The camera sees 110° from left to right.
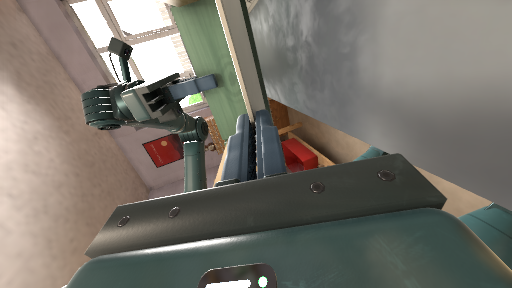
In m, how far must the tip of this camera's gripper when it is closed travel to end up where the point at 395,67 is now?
0.133

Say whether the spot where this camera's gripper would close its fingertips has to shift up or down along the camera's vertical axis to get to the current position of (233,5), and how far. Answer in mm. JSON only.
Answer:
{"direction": "up", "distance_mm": 97}

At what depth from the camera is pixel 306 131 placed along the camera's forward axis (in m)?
2.264

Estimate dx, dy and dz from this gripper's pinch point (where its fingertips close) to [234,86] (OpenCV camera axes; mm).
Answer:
(-34, -75, 143)

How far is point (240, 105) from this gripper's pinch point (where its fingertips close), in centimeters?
16.8

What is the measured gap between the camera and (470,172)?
136mm

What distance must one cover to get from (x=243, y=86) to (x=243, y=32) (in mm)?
107

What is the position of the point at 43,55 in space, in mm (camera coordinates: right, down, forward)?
(-2116, -881, 1815)

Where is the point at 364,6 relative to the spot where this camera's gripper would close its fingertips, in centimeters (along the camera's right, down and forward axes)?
(10.0, -10.8, 1.6)

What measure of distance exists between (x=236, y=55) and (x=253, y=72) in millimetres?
106

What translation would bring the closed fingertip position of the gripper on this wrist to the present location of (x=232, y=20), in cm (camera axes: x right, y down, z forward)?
(-1.6, -6.7, -2.7)

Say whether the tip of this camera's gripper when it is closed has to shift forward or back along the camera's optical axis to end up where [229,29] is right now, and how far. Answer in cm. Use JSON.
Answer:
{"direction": "back", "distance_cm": 4.5}

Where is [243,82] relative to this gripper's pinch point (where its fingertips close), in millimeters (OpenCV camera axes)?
(-8, -23, -31)

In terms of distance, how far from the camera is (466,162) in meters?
0.137

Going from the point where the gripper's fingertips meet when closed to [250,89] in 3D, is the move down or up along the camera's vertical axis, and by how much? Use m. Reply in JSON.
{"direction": "up", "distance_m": 0.026}

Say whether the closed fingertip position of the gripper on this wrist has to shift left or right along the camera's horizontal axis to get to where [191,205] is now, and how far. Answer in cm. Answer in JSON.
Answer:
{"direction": "left", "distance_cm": 2.3}

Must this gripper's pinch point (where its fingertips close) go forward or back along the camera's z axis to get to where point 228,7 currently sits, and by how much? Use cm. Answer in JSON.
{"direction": "back", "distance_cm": 3.3}

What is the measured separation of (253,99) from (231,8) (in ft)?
0.219

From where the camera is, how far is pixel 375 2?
0.157 meters

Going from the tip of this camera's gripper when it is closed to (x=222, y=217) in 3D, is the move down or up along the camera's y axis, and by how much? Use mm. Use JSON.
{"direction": "down", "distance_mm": 42}
